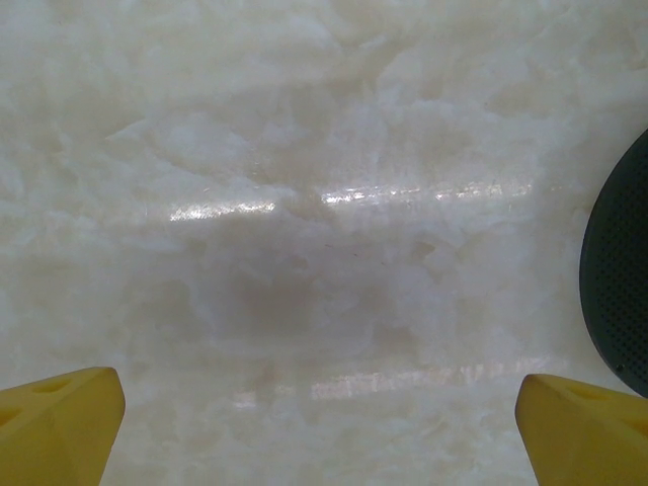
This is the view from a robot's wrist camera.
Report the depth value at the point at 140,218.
20.6 cm
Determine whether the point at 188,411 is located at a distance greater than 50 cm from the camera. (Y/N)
N
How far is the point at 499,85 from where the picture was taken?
20.3 cm
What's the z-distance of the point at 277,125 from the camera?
20.1 cm
